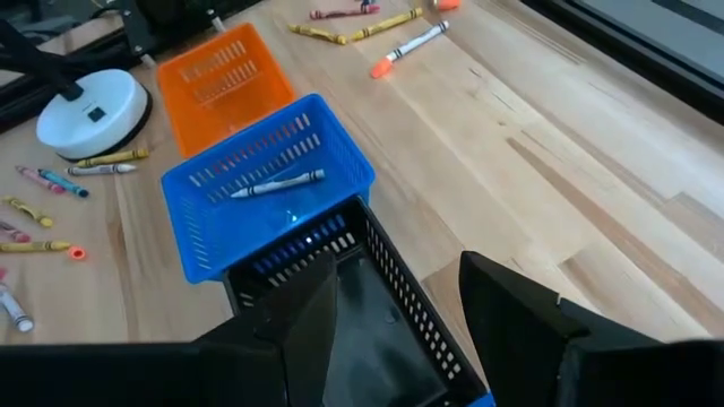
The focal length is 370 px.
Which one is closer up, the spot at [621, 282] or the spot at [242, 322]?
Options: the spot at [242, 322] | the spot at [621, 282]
the spot at [242, 322]
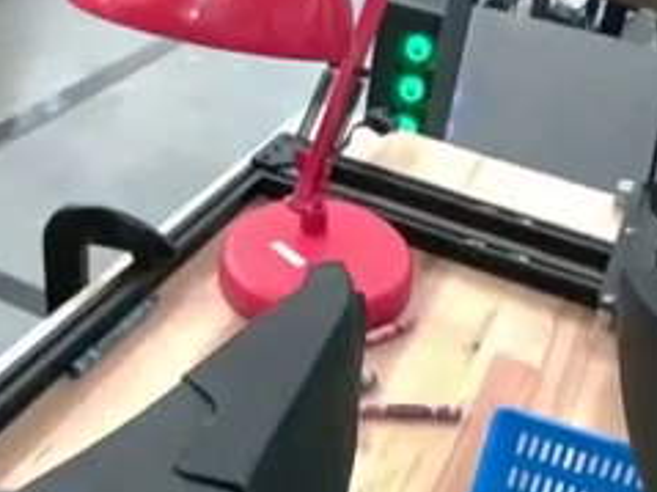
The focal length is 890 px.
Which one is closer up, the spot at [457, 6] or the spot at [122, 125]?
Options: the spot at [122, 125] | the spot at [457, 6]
the spot at [457, 6]
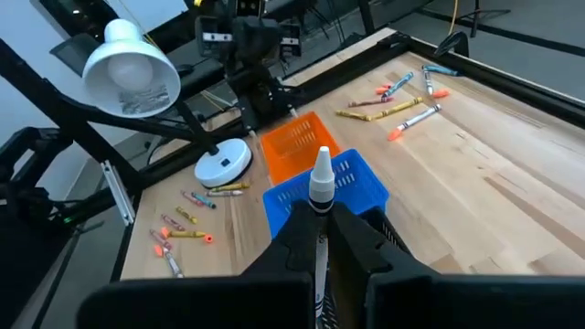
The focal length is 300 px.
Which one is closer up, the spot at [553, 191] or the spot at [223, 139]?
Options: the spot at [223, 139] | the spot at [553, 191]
the spot at [553, 191]
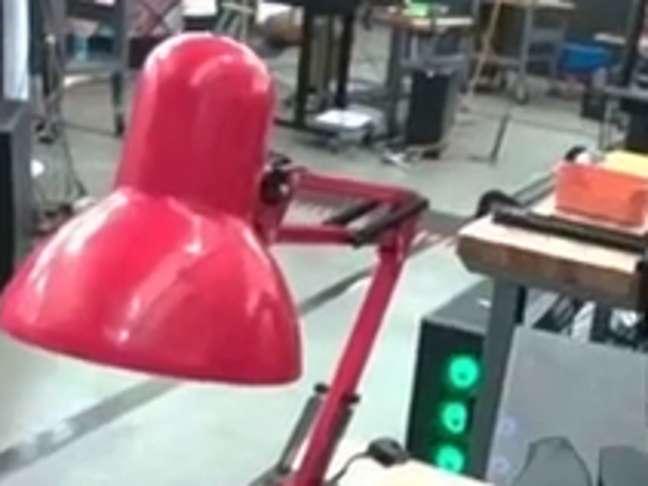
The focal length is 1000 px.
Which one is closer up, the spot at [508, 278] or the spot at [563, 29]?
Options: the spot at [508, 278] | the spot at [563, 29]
the spot at [508, 278]
